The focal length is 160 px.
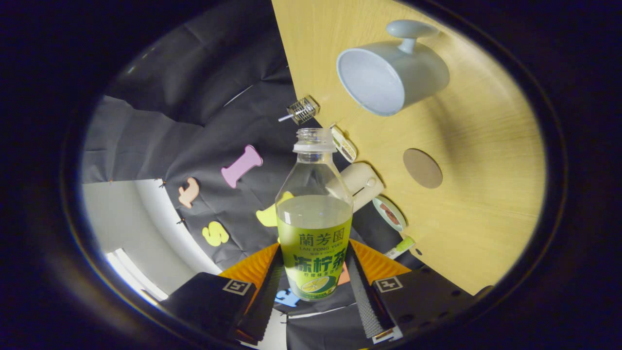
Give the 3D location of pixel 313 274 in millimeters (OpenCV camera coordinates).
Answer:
(-2, 93, 107)

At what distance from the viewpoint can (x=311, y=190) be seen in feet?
0.341

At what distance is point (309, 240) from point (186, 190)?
1244mm

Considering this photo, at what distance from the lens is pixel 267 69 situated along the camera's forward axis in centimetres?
69.8

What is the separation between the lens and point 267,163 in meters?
0.845

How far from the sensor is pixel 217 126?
84.2 cm

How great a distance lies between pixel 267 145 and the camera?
0.835m

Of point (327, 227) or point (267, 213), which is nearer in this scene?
point (327, 227)

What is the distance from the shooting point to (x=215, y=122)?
839 mm

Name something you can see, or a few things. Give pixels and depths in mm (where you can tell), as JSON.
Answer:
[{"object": "small packet", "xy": [343, 145]}, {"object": "pale grey cup", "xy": [394, 78]}, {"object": "green-tipped stick", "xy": [401, 248], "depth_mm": 521}, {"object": "clear plastic bottle", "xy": [314, 218]}, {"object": "round brown coaster", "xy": [423, 167]}, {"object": "little round dish", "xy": [388, 212]}]

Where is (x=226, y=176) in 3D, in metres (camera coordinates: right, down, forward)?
(-0.561, -0.014, 0.878)

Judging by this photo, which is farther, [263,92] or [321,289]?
[263,92]

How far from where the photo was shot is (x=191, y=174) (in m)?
0.884

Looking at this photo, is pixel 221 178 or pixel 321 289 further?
pixel 221 178

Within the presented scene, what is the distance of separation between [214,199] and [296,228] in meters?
1.035

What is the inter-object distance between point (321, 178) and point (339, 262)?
8.6 centimetres

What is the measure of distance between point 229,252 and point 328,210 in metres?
1.164

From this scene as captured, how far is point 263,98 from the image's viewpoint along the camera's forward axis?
0.798 meters
